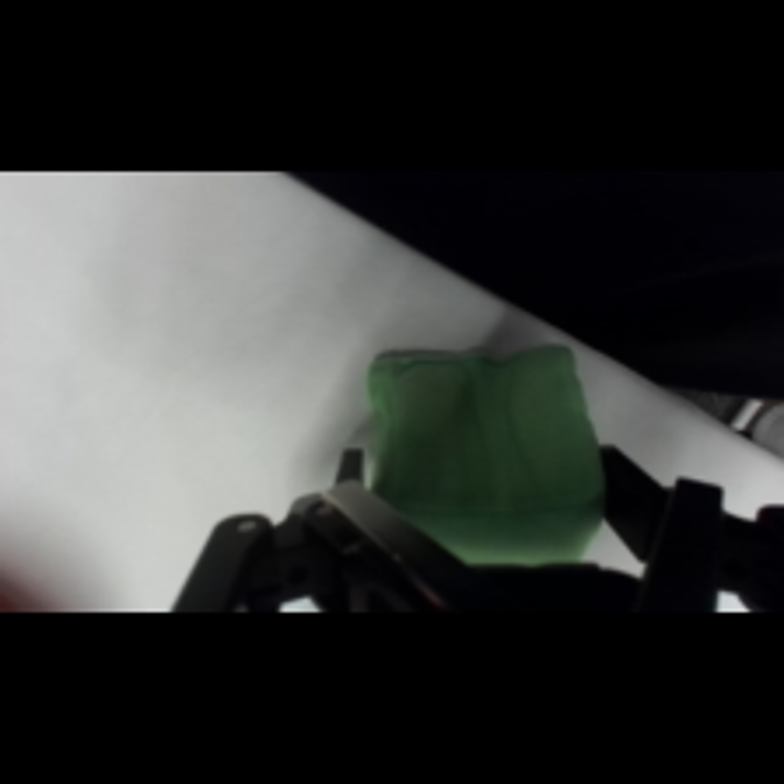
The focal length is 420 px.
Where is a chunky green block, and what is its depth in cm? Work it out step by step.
Location: (495, 460)
Edges: (376, 464), (596, 454)
Size in pixels = sqrt((596 - 376)^2 + (464 - 454)^2) = 220 px
Actual size ≈ 6.9 cm
Distance from the camera = focal length * actual size / size in pixels = 420 * 6.9 / 220 = 13.2 cm
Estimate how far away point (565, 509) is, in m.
0.124
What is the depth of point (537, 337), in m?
0.170
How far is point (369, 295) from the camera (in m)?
0.166
